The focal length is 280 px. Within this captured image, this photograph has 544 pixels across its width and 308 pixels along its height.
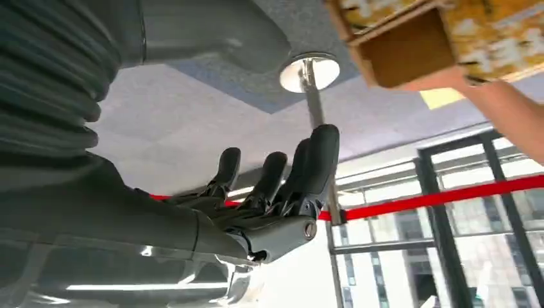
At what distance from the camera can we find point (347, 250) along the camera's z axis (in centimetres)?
243.6

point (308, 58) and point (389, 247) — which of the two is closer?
point (308, 58)

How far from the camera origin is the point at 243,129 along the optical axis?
1.89m

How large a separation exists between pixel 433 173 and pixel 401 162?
0.26 meters

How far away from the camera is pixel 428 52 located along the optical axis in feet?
0.40

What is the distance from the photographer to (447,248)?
2122 mm

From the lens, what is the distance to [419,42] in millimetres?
125

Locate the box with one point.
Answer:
(398,58)

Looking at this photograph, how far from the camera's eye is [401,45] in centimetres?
12.9

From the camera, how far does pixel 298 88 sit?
144.0 centimetres

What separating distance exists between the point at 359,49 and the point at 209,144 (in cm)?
199.4

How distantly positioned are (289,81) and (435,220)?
168.7 cm

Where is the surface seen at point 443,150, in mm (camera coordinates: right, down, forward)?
(1400, -46, 2255)

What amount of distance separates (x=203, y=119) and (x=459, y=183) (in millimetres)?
2015

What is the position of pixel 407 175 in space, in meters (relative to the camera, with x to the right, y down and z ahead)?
(1.145, 0.166, 2.352)

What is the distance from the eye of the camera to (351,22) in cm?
10.3

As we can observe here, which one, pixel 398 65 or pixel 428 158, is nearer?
pixel 398 65

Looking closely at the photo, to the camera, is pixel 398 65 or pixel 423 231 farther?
pixel 423 231
